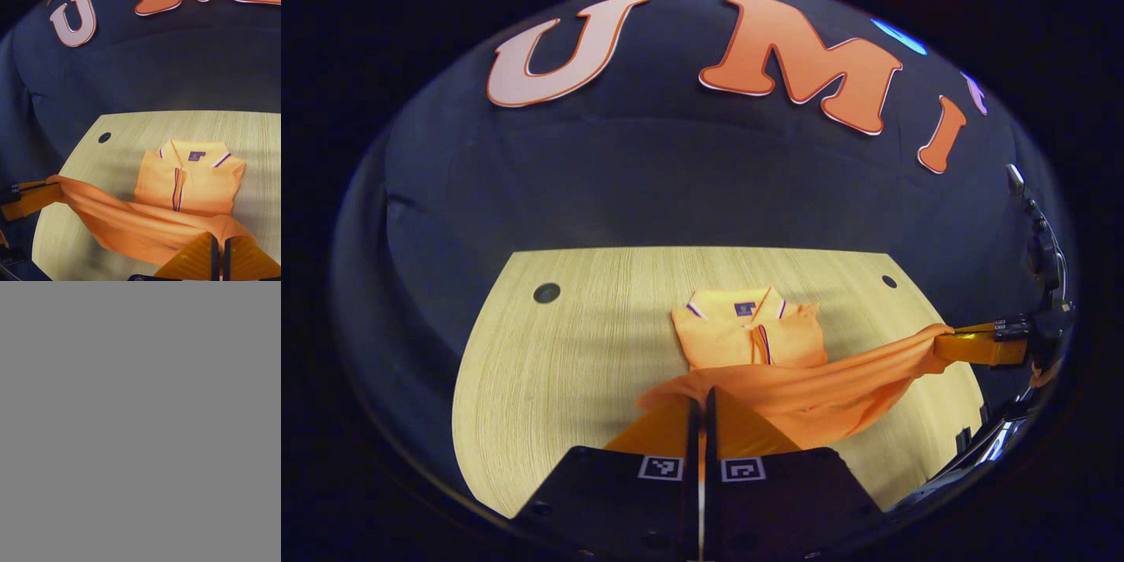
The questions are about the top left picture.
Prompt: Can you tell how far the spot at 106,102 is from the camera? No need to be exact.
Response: The camera is 30 inches from the spot at 106,102.

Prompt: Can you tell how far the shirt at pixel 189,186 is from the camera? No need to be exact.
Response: The camera is 14 inches from the shirt at pixel 189,186.

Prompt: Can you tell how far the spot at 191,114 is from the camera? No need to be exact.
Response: The camera is 22 inches from the spot at 191,114.

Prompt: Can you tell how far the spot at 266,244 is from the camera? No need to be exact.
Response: The camera is 8 inches from the spot at 266,244.

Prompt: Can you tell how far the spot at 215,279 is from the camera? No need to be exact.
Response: The camera is 2 inches from the spot at 215,279.

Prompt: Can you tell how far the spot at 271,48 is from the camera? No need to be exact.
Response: The camera is 10 inches from the spot at 271,48.

